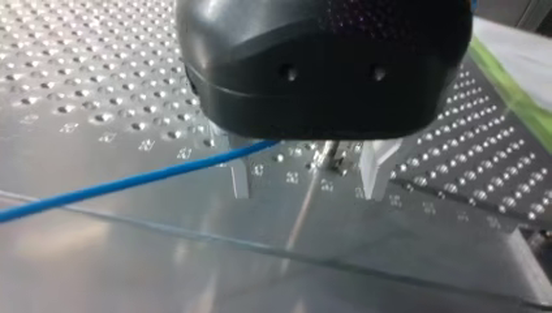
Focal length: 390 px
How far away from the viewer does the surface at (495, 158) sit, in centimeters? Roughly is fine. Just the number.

29

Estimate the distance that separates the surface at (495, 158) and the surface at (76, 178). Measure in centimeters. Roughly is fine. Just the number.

28

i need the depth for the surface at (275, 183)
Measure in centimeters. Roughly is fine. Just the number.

21

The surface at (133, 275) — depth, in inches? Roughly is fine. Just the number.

6

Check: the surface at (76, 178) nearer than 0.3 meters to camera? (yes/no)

Yes.

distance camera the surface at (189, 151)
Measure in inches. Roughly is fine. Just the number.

8

